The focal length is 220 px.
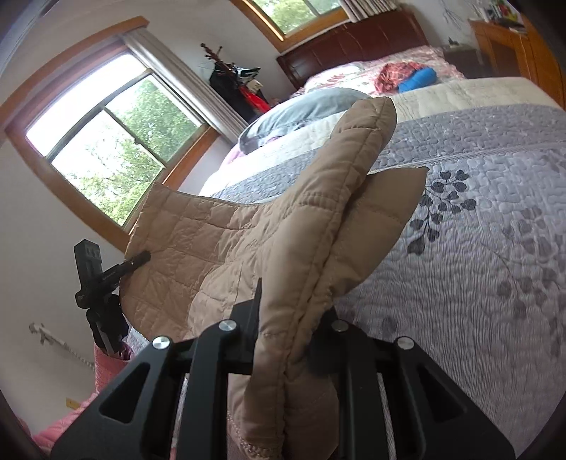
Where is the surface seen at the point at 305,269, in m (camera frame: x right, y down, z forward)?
(0.008, 0.014, 0.080)

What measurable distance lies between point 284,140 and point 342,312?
2.123 feet

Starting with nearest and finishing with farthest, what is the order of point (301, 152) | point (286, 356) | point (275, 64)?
point (286, 356) → point (301, 152) → point (275, 64)

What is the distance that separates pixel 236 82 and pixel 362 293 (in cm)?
238.8

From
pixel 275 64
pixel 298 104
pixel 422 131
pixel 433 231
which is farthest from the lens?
pixel 275 64

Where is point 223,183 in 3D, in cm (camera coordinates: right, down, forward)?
(-24.0, -19.6, 84.0)

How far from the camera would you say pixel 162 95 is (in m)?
1.606

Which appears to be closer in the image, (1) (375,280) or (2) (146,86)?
(1) (375,280)

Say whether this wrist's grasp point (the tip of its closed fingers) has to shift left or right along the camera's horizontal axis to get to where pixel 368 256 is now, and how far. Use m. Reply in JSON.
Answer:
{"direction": "right", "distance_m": 0.036}

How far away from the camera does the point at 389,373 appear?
61mm

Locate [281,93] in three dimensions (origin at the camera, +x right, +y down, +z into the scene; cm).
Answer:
(-1.9, -177.1, 237.0)

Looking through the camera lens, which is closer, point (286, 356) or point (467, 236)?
point (286, 356)

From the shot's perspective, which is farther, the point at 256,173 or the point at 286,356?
the point at 256,173

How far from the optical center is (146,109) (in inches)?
58.65

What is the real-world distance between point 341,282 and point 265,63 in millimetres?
2946

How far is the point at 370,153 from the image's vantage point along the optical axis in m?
0.095

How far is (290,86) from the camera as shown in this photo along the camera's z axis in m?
2.270

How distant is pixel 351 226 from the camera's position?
91 mm

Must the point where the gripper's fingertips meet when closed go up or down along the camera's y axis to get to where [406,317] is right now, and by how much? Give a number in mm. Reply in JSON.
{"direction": "down", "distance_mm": 60}

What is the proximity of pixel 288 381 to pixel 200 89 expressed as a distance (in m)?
2.279

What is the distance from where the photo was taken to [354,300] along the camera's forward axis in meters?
0.257

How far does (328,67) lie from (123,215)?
253.6cm

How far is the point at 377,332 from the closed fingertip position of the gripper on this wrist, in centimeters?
15.8

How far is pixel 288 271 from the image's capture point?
3.16 inches

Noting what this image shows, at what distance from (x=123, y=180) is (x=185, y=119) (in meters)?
0.921

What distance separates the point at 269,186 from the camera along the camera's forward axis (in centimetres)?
57.3

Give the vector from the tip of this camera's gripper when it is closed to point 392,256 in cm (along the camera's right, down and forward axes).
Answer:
(14.2, -0.5, 12.8)
